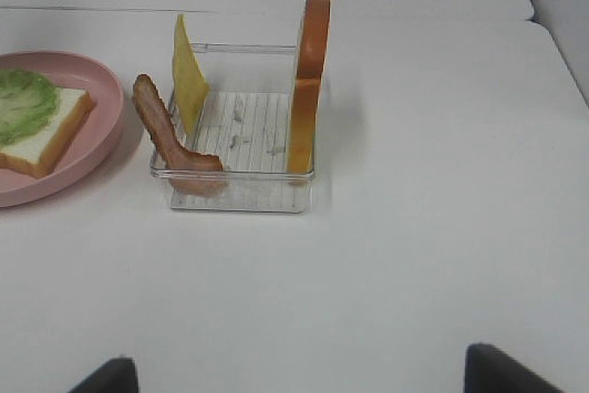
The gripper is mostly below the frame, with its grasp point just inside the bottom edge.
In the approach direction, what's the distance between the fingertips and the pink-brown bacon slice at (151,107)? Something like 350 mm.
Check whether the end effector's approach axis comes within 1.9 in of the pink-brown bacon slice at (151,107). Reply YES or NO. NO
